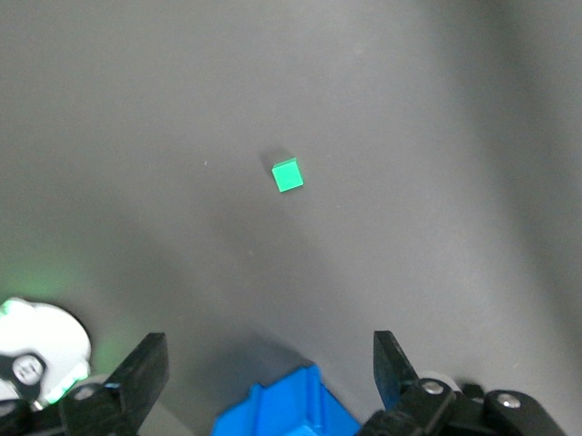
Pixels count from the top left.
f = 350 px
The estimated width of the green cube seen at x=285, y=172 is 3.9 centimetres.
